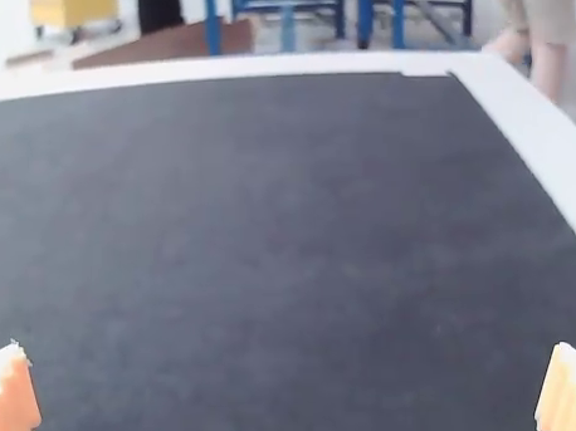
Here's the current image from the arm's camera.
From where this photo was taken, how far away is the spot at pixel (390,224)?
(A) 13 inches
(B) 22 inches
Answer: B
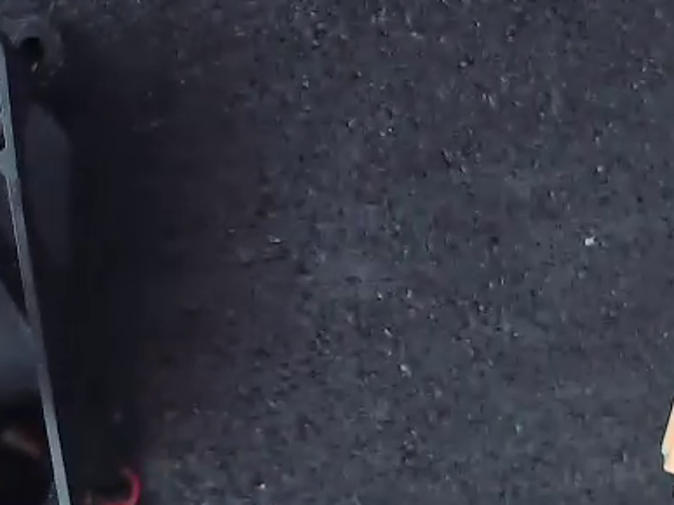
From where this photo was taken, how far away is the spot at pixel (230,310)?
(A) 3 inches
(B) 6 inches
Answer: B
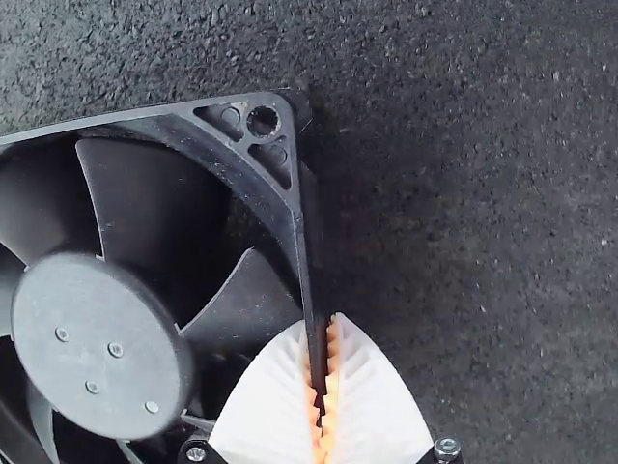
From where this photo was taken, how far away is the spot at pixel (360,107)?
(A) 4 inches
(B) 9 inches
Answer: A
